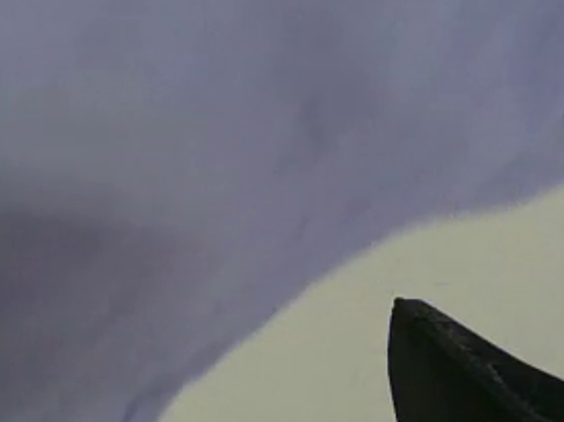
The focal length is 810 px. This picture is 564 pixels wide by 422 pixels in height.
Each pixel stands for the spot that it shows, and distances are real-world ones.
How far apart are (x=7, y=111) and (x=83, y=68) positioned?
0.077 ft

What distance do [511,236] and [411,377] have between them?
24.1 cm

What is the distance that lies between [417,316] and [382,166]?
0.142 meters

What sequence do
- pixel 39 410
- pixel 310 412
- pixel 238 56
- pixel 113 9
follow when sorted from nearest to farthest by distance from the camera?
pixel 113 9, pixel 238 56, pixel 39 410, pixel 310 412

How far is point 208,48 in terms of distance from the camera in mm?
222

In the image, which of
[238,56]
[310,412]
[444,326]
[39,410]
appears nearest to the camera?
[444,326]

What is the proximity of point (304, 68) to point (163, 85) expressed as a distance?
0.043 m

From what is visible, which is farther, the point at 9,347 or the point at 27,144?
the point at 9,347

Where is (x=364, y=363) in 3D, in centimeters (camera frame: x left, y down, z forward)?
(-3.4, 6.5, 34.5)

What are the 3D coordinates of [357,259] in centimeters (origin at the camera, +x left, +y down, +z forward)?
(-2.9, 1.9, 31.6)

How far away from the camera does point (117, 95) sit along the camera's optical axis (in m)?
0.220

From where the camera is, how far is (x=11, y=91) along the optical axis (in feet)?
0.679

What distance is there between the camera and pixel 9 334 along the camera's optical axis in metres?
0.244

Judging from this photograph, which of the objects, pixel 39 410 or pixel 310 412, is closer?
pixel 39 410

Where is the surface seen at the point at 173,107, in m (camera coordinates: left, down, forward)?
(0.031, -0.030, 0.229)

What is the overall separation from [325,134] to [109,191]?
6.9 cm

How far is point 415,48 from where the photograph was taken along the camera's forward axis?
25.0 centimetres

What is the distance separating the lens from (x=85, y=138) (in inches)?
8.86

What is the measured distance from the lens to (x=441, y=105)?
26.8 cm

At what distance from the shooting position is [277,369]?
12.50 inches

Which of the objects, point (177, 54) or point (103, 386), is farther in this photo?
point (103, 386)

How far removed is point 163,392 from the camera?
0.289 meters

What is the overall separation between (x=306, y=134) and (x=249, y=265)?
0.053 meters
